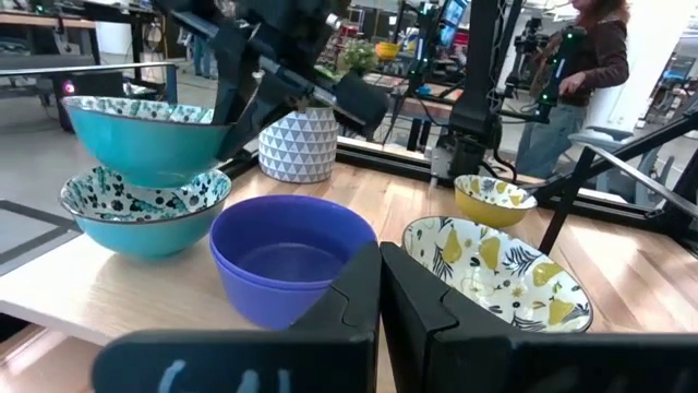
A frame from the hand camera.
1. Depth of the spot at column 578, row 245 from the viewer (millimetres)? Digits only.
540
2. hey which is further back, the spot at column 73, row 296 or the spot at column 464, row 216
spot at column 464, row 216
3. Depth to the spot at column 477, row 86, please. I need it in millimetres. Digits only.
575
